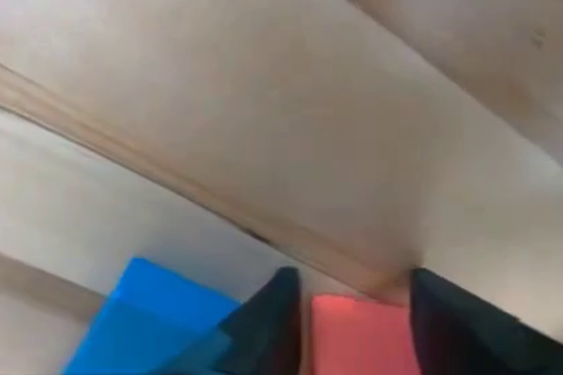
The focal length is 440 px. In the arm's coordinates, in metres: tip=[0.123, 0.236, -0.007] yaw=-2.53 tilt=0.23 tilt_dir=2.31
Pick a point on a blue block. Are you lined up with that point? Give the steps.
Blue block: at (142, 324)
Going straight down, the gripper lands at: (361, 277)
Error right in the image ≈ -0.052 m
Error up in the image ≈ -0.003 m
Image right, in the arm's axes = (cos(yaw), sin(yaw)) = (cos(-2.53), sin(-2.53)) = (-0.819, -0.574)
Image up, in the arm's axes = (-sin(yaw), cos(yaw)) = (0.574, -0.819)
Move = error right × image right + error up × image up = -0.052 × (-0.819, -0.574) + (-0.003) × (0.574, -0.819) = (0.041, 0.032) m
Goal = tip + move = (0.123, 0.236) + (0.041, 0.032) = (0.164, 0.268) m
Distance to move = √(0.041² + 0.032²) = 0.052 m
Lined up (within 0.02 m)? 0.052 ≥ 0.02, so no
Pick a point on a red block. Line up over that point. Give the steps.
Red block: at (359, 352)
Going straight down, the gripper lands at: (361, 277)
Error right in the image ≈ -0.002 m
Error up in the image ≈ -0.011 m
Image right, in the arm's axes = (cos(yaw), sin(yaw)) = (cos(-2.53), sin(-2.53)) = (-0.819, -0.574)
Image up, in the arm's axes = (-sin(yaw), cos(yaw)) = (0.574, -0.819)
Move = error right × image right + error up × image up = -0.002 × (-0.819, -0.574) + (-0.011) × (0.574, -0.819) = (-0.005, 0.010) m
Goal = tip + move = (0.123, 0.236) + (-0.005, 0.010) = (0.118, 0.246) m
Distance to move = √((-0.005)² + 0.010²) = 0.011 m
Lined up to begin with (within 0.02 m)? 0.011 < 0.02, so yes
